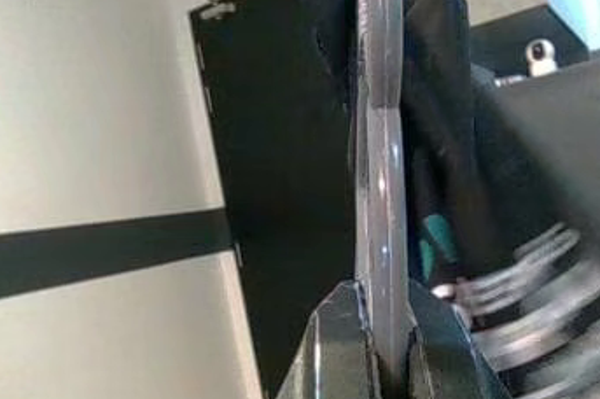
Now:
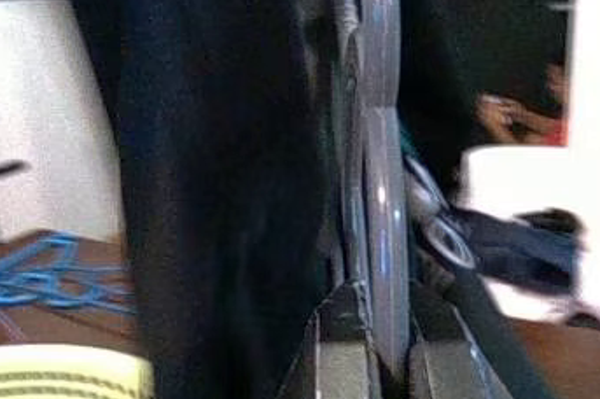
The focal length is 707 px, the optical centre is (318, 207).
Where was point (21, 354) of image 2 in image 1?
out of view
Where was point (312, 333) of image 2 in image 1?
on the gripper
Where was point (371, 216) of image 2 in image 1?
moved
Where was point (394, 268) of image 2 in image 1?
moved
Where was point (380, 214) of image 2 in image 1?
moved
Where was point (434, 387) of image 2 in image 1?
on the gripper
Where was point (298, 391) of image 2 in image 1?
on the gripper
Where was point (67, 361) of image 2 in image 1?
out of view
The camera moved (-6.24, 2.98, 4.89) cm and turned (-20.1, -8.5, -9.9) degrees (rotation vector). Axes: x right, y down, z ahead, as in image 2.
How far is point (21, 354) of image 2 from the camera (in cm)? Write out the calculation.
In image 1: out of view, so can't triangulate
Depth ≈ 53.2 cm
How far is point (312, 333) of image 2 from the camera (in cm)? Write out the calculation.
In image 1: it moves with the camera, so can't triangulate
Depth ≈ 8.6 cm
